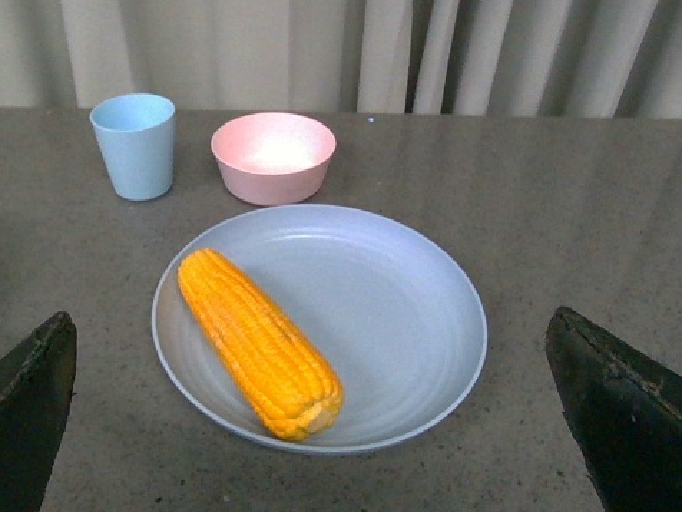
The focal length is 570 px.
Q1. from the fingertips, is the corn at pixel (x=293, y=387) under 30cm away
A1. Yes.

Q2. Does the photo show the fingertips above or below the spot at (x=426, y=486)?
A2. Above.

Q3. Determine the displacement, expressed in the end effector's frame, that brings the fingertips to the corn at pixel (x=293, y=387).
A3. 0.8cm right, 17.8cm down, 14.3cm forward.

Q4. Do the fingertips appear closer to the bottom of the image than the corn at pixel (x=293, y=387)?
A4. No.

